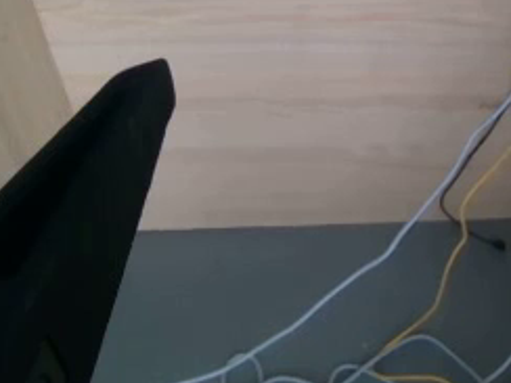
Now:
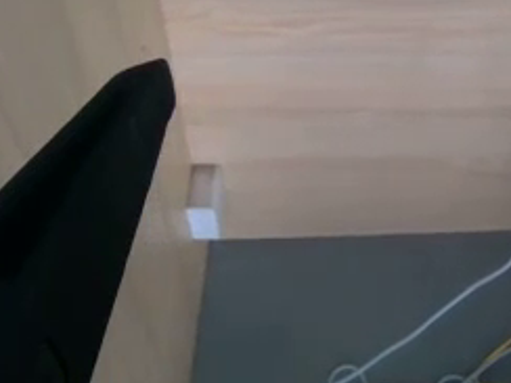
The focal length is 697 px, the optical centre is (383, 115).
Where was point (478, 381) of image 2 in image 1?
[373, 370]
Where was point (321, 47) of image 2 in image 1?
[197, 34]
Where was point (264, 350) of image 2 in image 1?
[165, 333]
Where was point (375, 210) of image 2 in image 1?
[283, 198]
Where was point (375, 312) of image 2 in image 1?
[278, 298]
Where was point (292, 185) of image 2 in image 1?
[194, 172]
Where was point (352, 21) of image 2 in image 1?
[223, 9]
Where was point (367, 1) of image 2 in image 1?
out of view
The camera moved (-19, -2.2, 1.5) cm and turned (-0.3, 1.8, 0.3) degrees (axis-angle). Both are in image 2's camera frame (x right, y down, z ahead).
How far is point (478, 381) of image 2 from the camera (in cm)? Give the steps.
In image 1: (373, 370)
Lens distortion: small
Corrected for the turn = (373, 370) rotated by (0.3, -1.8, -0.3) degrees = (352, 366)
Shift in x = 352 − 478 = -126 px
Pixels from centre = 352 − 383 = -31 px
Depth = (focal length × move right − pixels from centre × move ahead) ÷ shift = (697 × (-19) − (-31) × 1.5) ÷ (-126) = (-13243 − (-46.5)) ÷ (-126) = -13196.5 ÷ (-126) = 104.7 cm
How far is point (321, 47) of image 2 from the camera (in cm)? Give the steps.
In image 1: (197, 34)
Lens distortion: small
Corrected for the turn = (197, 34) rotated by (0.3, -1.8, -0.3) degrees = (173, 31)
Shift in x = 173 − 321 = -148 px
Pixels from centre = 173 − 383 = -210 px
Depth = (focal length × move right − pixels from centre × move ahead) ÷ shift = (697 × (-19) − (-210) × 1.5) ÷ (-148) = (-13243 − (-315)) ÷ (-148) = -12928 ÷ (-148) = 87.4 cm
